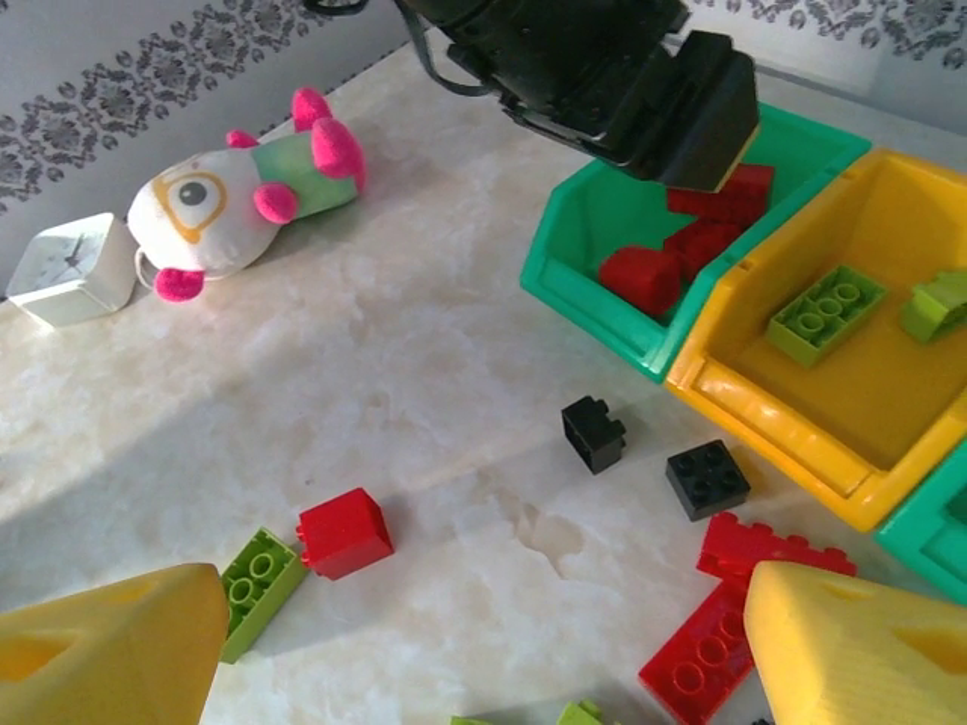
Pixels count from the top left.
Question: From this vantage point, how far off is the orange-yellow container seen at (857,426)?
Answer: 32.3 centimeters

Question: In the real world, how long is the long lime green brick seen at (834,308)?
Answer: 6.8 centimeters

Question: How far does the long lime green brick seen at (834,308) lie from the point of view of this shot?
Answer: 34.8 centimeters

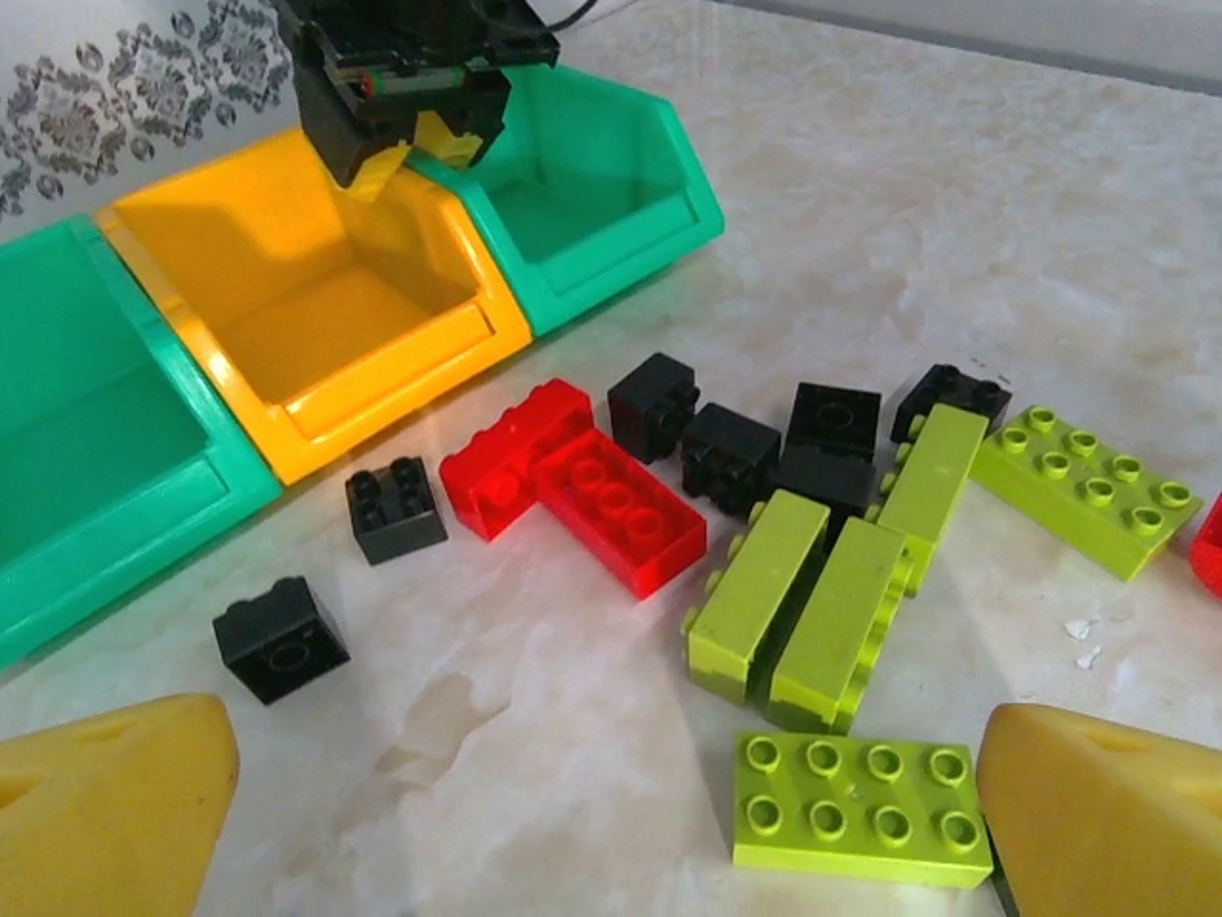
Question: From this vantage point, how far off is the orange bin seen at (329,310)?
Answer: 40.2 centimeters

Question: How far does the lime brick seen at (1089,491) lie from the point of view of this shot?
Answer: 25.0 centimeters

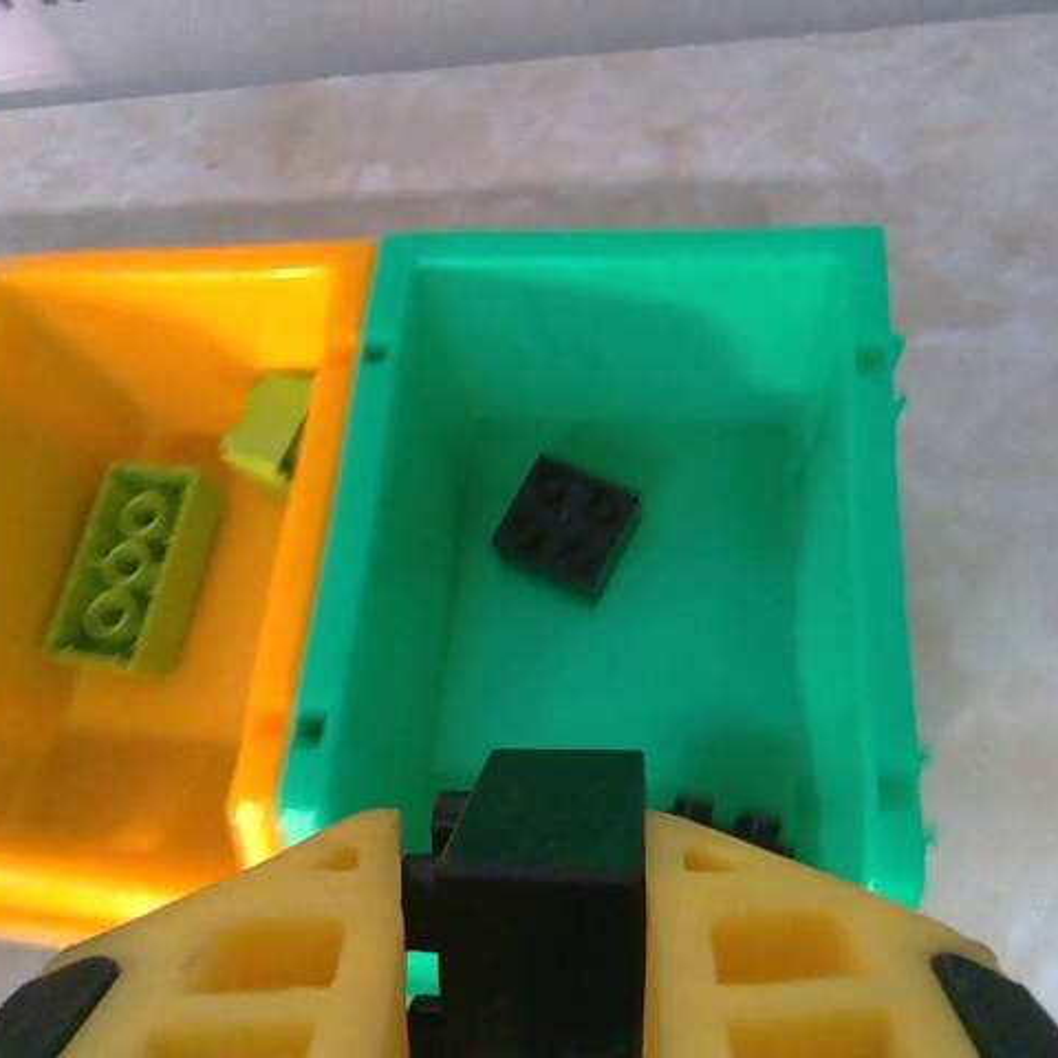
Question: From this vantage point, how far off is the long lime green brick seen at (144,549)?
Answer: 26.5 centimeters

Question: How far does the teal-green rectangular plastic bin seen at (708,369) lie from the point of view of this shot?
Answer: 24.0 centimeters

